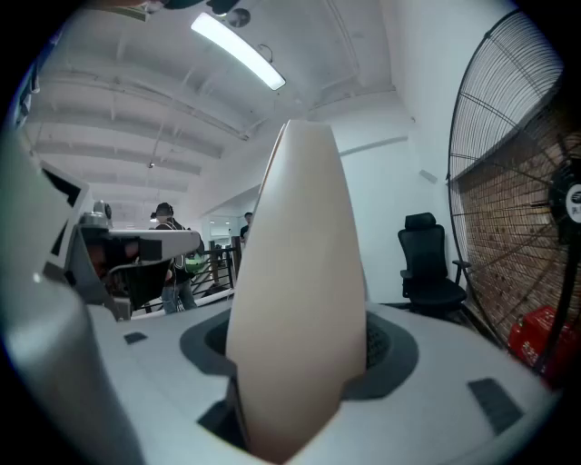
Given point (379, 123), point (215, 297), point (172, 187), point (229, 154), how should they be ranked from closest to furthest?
point (379, 123), point (215, 297), point (229, 154), point (172, 187)

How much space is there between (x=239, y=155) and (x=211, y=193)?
1497 millimetres

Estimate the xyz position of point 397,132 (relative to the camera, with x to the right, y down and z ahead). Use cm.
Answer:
(135.7, -128.6, 129.9)

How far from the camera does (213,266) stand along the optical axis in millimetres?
3875

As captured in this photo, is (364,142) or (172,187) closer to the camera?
(364,142)

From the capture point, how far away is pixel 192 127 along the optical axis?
2.29 m

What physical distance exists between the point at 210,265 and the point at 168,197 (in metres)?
4.60

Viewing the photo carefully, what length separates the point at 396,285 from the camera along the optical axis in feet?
4.59

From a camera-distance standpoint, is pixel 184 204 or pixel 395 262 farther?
pixel 184 204

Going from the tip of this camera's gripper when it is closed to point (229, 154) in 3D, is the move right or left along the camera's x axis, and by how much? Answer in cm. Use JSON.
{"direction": "left", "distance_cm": 172.1}

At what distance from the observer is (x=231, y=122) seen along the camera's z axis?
227.3 centimetres

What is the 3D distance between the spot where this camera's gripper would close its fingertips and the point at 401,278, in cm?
190.9

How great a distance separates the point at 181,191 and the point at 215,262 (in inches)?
157.93

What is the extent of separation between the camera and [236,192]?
2982 millimetres

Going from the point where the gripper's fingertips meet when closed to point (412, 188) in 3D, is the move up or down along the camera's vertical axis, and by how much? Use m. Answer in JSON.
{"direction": "up", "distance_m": 0.562}

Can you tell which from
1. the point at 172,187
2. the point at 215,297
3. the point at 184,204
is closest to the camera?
the point at 215,297

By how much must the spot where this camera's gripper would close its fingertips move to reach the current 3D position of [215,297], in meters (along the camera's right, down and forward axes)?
(-1.767, 1.478, 2.615)

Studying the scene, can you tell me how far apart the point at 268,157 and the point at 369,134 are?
180.8 centimetres

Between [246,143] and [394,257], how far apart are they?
363.1 centimetres

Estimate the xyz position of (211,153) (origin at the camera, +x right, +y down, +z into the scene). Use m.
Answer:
(-2.336, -2.216, 3.267)

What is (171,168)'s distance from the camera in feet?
11.34

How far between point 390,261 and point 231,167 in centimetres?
382.0

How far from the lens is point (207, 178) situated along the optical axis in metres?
3.94

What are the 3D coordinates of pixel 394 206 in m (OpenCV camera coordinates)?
(1.231, -0.293, 1.435)

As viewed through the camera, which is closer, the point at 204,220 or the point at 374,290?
the point at 374,290

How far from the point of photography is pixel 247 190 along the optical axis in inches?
109.25

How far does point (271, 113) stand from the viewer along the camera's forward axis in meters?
2.08
